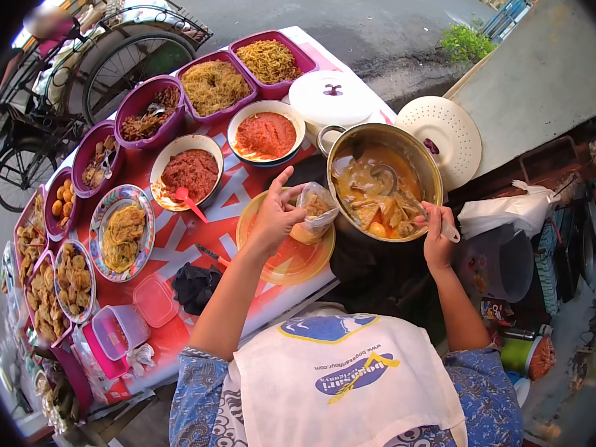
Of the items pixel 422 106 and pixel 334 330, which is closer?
pixel 334 330

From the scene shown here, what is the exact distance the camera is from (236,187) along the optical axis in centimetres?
52.2

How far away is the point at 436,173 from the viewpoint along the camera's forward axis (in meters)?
0.42

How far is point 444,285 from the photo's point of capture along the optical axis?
0.32m

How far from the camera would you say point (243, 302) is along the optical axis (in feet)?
1.01

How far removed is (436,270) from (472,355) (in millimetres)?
161

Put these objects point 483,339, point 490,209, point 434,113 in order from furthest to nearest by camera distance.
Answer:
point 434,113
point 490,209
point 483,339

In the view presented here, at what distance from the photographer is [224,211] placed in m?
0.51

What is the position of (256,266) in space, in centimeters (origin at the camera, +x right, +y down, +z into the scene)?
(-5.9, 5.9, 31.6)

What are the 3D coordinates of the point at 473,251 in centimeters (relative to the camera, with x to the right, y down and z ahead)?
(64.3, 9.6, 65.4)

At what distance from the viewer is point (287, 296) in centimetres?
48.7

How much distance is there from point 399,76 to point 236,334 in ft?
7.43

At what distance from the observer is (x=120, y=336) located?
410 millimetres

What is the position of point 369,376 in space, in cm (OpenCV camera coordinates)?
(6.8, 14.7, 17.7)

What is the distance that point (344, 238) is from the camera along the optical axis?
490mm

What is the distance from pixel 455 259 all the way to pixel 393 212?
57.1 cm

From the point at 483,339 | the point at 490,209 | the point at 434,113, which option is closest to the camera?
the point at 483,339

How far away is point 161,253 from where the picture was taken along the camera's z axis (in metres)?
0.48

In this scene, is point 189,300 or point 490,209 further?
point 189,300

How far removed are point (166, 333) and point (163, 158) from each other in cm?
41.9

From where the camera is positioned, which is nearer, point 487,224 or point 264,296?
point 487,224

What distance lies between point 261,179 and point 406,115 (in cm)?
39.5

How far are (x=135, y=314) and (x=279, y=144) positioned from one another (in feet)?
1.80
